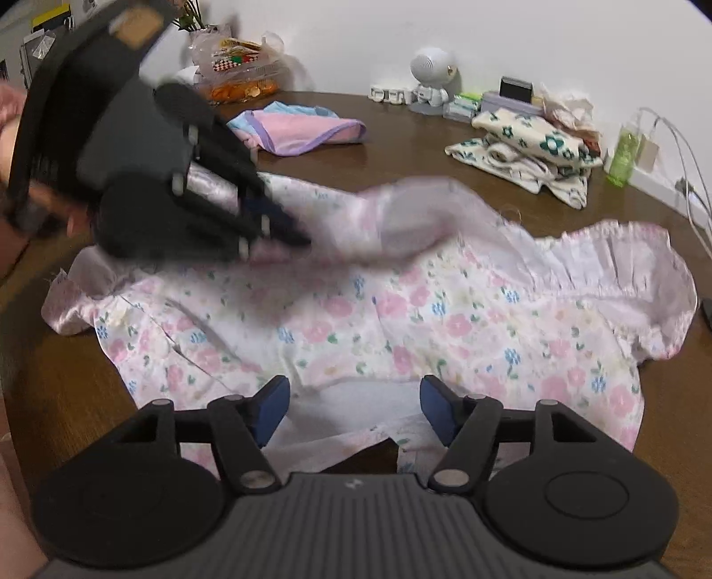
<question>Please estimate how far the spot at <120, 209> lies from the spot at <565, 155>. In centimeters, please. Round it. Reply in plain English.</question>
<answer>Roughly 38cm in a straight line.</answer>
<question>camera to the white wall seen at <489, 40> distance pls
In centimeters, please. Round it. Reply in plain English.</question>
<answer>I'd estimate 41cm.</answer>
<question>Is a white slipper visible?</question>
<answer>No.</answer>
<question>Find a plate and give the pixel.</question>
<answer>I can't answer that: there isn't a plate in the photo.</answer>
